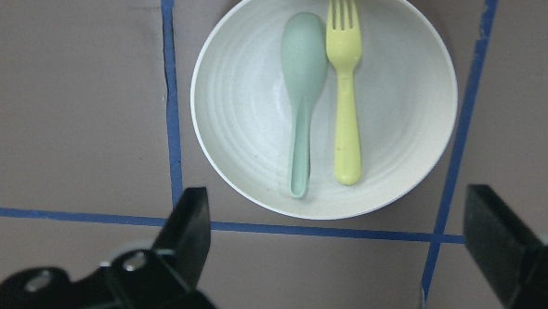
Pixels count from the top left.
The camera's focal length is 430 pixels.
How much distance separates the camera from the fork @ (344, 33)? Roughly 0.314 m.
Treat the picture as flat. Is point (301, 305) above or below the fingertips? Below.
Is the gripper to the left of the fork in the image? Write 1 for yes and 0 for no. 1
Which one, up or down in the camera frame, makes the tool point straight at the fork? Up.
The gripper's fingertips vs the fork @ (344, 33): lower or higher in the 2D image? Lower.
